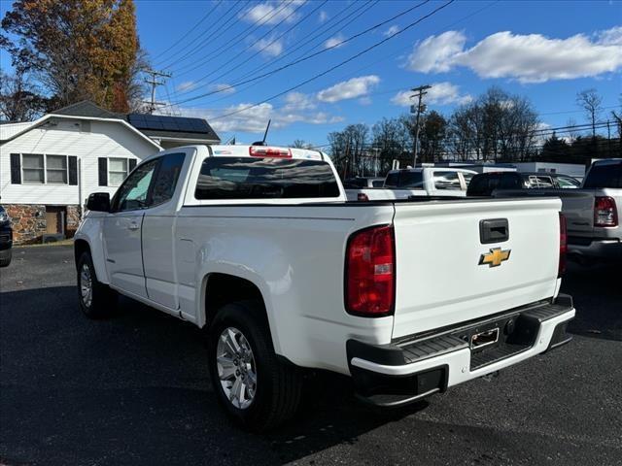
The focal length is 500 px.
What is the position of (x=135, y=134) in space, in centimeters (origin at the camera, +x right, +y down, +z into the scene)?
(-866, -487, 2452)

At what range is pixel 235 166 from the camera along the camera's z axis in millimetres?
4406

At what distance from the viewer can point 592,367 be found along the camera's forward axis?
14.6 feet

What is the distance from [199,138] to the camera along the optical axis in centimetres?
2755

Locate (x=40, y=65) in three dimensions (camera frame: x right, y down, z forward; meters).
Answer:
(-22.22, -13.76, 40.75)

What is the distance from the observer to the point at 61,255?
1355cm

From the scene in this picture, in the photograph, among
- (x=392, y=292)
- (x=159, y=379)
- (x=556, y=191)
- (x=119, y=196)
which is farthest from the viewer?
(x=556, y=191)

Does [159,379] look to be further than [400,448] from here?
Yes

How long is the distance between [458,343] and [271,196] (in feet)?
7.87

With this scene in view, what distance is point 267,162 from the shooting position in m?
4.59

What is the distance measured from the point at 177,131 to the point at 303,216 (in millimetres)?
26932

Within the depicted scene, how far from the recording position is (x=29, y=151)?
22.3 meters

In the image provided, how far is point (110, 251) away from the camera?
541cm

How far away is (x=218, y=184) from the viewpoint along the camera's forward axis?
14.2ft

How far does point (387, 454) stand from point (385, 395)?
0.74 meters

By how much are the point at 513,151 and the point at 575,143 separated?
8.91 meters

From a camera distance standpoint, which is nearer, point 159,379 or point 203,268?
point 203,268

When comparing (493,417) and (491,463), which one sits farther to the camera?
(493,417)

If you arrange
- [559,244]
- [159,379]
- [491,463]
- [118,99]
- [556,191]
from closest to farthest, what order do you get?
[491,463] → [559,244] → [159,379] → [556,191] → [118,99]

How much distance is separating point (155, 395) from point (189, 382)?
12.6 inches

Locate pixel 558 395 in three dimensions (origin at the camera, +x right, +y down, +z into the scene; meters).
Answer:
(1.93, 1.27, 3.87)

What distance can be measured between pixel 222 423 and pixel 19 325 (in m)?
3.85

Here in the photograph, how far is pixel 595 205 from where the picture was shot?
6754 mm
